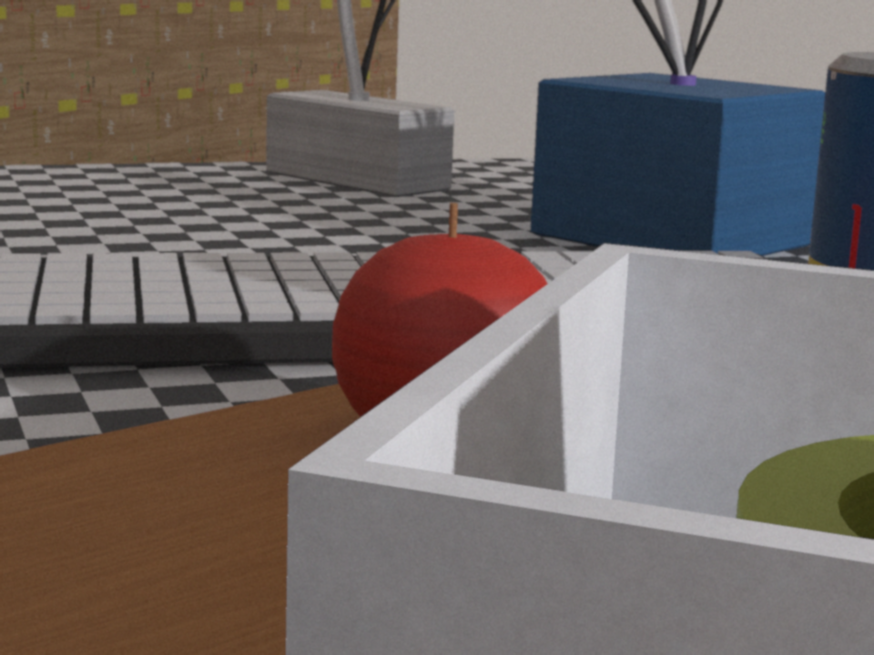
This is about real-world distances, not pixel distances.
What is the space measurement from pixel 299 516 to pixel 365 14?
5.403 metres

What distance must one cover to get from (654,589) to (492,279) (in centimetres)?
23.6

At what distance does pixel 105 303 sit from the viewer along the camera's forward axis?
568 mm

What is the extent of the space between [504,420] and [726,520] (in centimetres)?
9.6

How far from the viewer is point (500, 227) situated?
858 millimetres

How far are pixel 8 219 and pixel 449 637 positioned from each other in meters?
0.654

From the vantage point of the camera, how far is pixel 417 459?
0.839ft

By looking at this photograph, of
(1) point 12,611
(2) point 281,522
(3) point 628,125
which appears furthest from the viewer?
(3) point 628,125

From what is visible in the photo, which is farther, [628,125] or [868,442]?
[628,125]

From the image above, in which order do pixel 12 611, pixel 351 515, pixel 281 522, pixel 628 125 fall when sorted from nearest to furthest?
1. pixel 351 515
2. pixel 12 611
3. pixel 281 522
4. pixel 628 125

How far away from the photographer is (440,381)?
0.275 metres

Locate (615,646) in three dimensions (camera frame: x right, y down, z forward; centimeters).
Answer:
(2.5, 4.5, 21.5)

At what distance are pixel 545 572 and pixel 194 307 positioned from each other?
14.83 inches

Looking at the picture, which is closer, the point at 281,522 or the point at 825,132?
the point at 281,522

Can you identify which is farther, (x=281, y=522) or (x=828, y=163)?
(x=828, y=163)

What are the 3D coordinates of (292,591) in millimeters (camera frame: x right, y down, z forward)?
(-22, 40, 231)

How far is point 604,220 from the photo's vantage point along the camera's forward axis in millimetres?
804

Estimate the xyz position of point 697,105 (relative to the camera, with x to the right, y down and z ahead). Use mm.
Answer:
(129, -110, 755)

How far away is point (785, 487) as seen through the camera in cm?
29.9

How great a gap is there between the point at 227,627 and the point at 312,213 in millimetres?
553

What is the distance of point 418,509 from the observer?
0.221m

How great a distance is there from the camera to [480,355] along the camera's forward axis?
0.294 metres

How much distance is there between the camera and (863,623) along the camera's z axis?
0.202m
